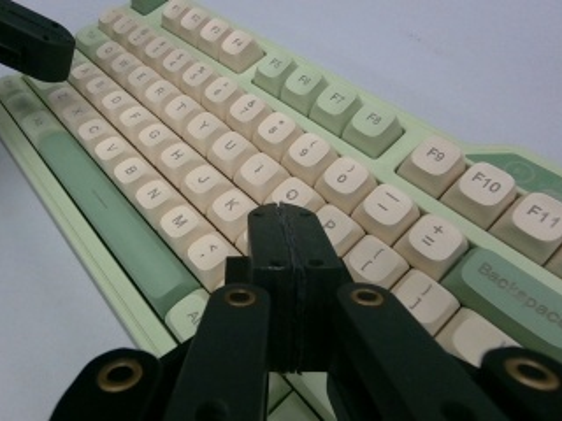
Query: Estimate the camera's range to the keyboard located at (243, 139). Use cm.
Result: 16.4 centimeters.
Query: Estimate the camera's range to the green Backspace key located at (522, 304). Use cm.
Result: 11.6 centimeters.
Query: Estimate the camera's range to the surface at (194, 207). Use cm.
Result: 15.2 centimeters.
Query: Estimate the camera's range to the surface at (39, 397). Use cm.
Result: 13.8 centimeters.
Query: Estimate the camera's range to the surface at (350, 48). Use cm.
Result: 24.5 centimeters.
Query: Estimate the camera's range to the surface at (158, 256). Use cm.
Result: 13.9 centimeters.
